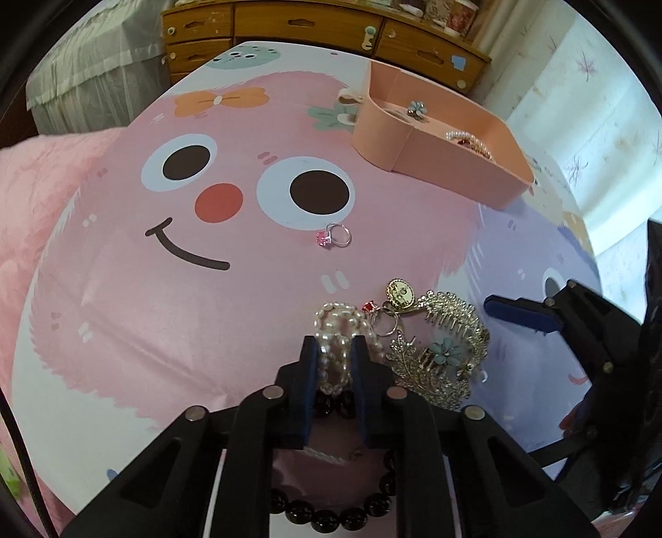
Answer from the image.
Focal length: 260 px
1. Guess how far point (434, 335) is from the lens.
It's 5.8 inches away.
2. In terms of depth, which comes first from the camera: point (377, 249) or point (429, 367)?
Should be point (429, 367).
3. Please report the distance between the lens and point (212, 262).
Estimated at 5.5 inches.
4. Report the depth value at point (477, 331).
Depth: 5.6 inches.
